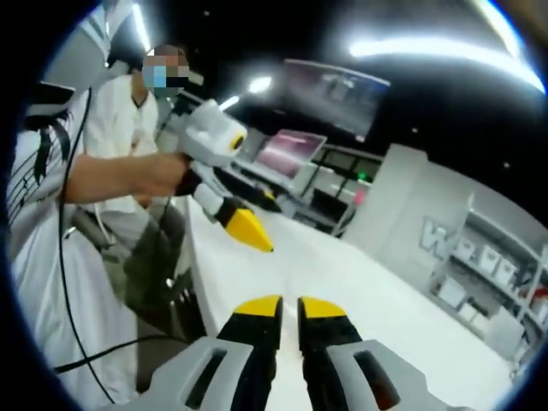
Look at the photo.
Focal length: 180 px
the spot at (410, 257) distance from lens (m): 1.729
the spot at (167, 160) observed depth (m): 0.167
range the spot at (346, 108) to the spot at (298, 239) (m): 0.452
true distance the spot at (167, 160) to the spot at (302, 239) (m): 0.407
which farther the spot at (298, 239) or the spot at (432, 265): spot at (432, 265)
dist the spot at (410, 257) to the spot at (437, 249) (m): 0.369
